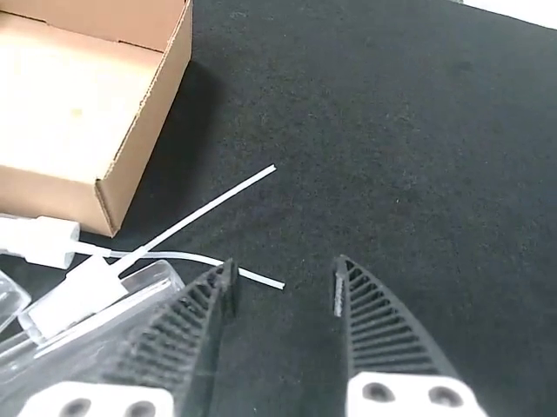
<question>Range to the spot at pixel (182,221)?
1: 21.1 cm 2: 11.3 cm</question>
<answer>1: 21.1 cm</answer>
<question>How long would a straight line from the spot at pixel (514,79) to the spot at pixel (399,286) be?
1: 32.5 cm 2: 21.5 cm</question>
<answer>2: 21.5 cm</answer>
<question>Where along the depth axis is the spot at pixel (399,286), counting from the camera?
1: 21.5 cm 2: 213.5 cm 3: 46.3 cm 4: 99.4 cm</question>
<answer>1: 21.5 cm</answer>
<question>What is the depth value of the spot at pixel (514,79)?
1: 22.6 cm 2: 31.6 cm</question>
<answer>2: 31.6 cm</answer>
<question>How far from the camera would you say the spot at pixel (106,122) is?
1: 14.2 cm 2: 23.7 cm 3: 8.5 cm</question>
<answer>2: 23.7 cm</answer>
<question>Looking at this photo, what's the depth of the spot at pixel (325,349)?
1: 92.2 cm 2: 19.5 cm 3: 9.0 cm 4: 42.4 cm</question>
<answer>2: 19.5 cm</answer>
